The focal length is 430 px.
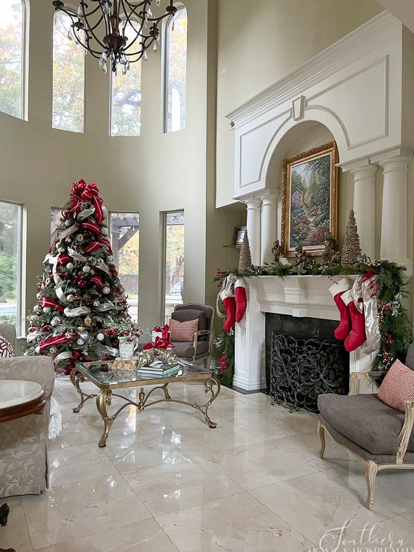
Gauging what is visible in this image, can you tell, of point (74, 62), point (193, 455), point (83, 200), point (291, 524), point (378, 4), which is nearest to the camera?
point (291, 524)

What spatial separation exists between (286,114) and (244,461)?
380 centimetres

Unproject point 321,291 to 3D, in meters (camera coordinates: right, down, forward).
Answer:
(1.17, 0.16, 4.43)

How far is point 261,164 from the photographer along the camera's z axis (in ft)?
17.9

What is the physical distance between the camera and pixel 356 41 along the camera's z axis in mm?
4098

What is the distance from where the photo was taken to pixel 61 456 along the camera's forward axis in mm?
3281

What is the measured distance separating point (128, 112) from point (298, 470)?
664 centimetres

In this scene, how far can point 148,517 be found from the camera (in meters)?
2.42

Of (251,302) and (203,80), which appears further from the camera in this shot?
(203,80)

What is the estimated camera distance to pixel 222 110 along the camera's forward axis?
6580mm

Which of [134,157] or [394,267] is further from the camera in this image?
[134,157]

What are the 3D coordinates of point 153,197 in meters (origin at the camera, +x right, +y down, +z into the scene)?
(-0.92, -1.34, 7.47)

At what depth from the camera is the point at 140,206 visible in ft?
24.7

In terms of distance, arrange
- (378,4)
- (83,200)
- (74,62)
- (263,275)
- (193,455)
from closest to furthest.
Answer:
(193,455), (378,4), (263,275), (83,200), (74,62)

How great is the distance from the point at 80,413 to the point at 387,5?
161 inches

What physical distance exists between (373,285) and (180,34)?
5892mm

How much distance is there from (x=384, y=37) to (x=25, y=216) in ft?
17.9

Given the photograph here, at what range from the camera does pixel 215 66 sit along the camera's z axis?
677cm

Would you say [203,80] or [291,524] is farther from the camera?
[203,80]

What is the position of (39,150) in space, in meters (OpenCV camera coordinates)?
(-2.68, -2.01, 6.94)

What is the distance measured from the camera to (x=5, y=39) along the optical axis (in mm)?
6666

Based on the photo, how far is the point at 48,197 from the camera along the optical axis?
23.1 feet

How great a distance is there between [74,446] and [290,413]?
6.90 ft
